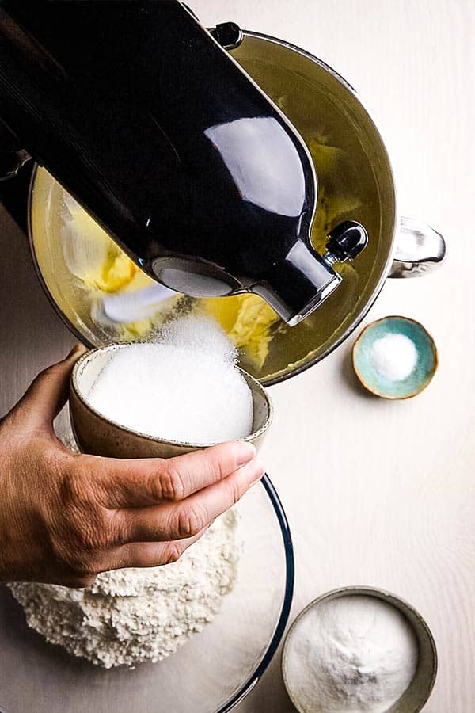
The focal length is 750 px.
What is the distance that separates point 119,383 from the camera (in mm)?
584

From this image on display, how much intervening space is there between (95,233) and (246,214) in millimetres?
258

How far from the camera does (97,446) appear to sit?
546 millimetres

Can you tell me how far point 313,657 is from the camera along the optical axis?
2.75 feet

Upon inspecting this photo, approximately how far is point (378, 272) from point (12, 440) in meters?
0.34

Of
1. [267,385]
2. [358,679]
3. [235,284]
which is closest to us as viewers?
[235,284]

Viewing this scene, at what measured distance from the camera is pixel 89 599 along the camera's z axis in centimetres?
73

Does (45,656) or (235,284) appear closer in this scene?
(235,284)

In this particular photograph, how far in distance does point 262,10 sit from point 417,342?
0.41 m

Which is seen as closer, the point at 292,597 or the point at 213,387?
the point at 213,387

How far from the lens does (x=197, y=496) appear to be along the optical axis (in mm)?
546

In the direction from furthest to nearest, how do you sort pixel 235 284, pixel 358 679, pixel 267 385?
pixel 358 679
pixel 267 385
pixel 235 284

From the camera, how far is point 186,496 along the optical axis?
524 millimetres

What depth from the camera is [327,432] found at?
861 millimetres

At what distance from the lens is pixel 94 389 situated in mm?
578

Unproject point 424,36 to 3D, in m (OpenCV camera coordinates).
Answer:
(0.21, -0.36, 0.84)

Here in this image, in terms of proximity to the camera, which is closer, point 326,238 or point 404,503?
point 326,238

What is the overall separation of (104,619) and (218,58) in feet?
1.74

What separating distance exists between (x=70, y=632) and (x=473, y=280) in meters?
0.58

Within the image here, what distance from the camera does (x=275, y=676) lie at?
0.85m

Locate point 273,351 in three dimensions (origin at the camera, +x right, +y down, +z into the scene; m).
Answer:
(0.03, 0.00, 0.72)

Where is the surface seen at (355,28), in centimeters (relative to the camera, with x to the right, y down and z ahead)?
(13, -37, 83)

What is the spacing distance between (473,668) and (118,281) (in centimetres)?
61
